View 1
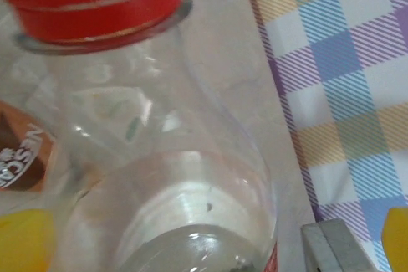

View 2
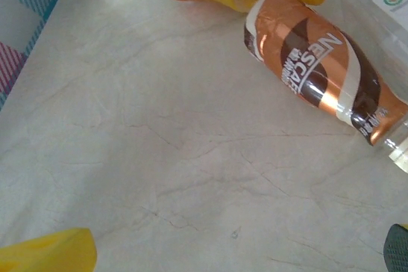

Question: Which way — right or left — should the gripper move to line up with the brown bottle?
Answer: Right.

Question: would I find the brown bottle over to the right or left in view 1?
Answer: Left.

